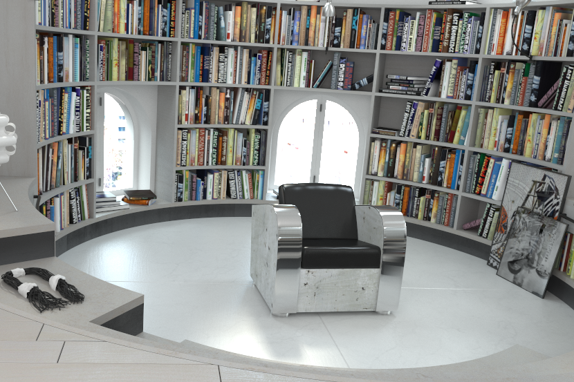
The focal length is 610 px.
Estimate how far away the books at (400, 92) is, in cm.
565.1
